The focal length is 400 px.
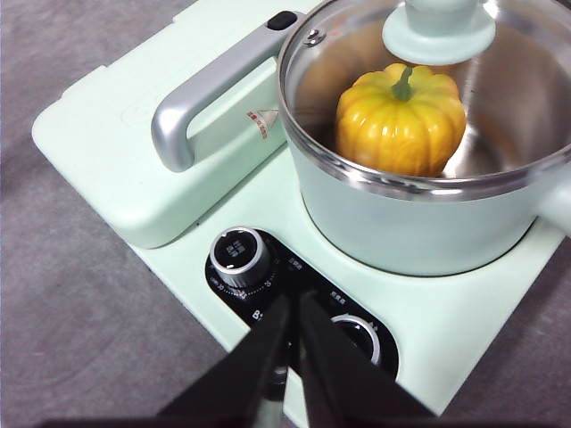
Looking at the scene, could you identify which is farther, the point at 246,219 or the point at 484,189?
the point at 246,219

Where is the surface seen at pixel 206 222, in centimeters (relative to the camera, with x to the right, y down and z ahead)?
(-6.0, 0.7, 28.0)

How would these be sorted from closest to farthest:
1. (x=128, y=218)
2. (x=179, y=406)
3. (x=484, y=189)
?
1. (x=179, y=406)
2. (x=484, y=189)
3. (x=128, y=218)

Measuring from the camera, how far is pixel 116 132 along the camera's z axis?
0.30 m

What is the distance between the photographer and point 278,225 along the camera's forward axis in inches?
10.64

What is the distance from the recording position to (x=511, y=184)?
0.16 m

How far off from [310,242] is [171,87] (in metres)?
0.17

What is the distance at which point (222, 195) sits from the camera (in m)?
0.28

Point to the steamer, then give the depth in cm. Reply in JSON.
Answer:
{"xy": [420, 228], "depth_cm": 19.0}

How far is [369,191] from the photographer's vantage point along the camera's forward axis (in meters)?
0.18

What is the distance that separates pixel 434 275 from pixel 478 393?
0.08 m

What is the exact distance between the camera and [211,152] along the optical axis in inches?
10.63

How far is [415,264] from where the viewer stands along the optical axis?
224 mm

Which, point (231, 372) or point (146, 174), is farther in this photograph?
point (146, 174)

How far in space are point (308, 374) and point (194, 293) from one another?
160mm

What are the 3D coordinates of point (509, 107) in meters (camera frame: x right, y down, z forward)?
(0.130, -0.063, 0.242)

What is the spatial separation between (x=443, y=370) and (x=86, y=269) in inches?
11.37

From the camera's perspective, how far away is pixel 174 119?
9.61 inches
